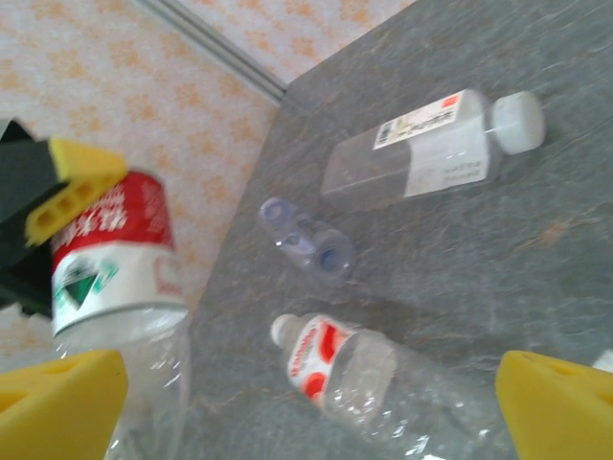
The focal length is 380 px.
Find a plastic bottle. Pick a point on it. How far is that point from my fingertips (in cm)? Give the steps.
Where the fingertips would meet: at (311, 367), depth ≈ 9.3 cm
Plastic bottle: at (386, 392), depth ≈ 22.2 cm
Forward = object depth - fingertip depth = 22.2 - 9.3 = 12.9 cm
Right of the fingertips ≈ 4.5 cm
Down from the fingertips ≈ 6.3 cm
Distance = √(forward² + right² + down²) = √(12.9² + 4.5² + 6.3²) = 15.0 cm
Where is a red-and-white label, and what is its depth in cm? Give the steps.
Pixel: (322, 337)
Edges: (302, 391), (333, 320)
Size in pixels = √((333 - 302)² + (391 - 320)²) = 77 px
Actual size ≈ 5.5 cm
Distance from the camera = focal length · actual size / size in pixels = 380 · 5.5 / 77 = 27.1 cm
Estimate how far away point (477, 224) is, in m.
0.279
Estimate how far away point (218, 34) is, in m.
0.730
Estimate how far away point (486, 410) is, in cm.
22.0
